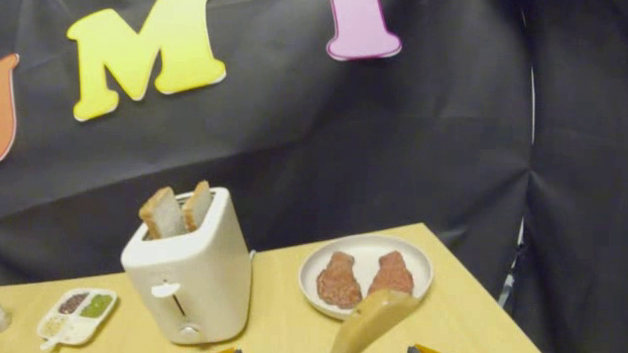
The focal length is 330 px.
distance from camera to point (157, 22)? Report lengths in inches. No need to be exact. 23 in
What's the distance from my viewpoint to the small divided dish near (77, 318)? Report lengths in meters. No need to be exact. 0.40 m
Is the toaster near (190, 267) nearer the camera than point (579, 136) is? yes
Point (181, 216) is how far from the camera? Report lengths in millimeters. 460 mm
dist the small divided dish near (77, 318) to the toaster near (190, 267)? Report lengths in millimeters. 330 mm
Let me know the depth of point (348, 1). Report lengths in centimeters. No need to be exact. 64 cm
